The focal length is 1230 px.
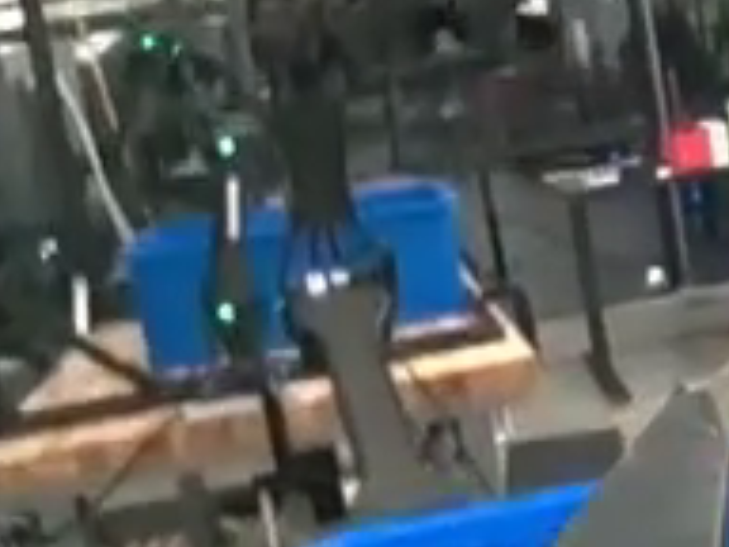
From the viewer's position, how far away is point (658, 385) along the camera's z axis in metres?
4.311

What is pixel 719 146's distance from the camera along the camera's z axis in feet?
13.924

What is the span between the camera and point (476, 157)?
16.203 feet

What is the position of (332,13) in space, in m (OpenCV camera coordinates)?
(-0.012, -0.119, 0.580)

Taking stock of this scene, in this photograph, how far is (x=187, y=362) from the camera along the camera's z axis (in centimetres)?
203.3

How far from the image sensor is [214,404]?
1.782 m

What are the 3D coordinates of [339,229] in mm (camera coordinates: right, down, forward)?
(-12, -32, 907)

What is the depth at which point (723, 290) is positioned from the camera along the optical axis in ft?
16.372

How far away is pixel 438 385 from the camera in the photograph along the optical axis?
1.742 m

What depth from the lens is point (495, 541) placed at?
22.07 inches

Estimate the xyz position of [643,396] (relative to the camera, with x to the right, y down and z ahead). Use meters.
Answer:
(0.981, 0.433, 4.257)

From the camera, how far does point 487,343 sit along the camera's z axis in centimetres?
186.1
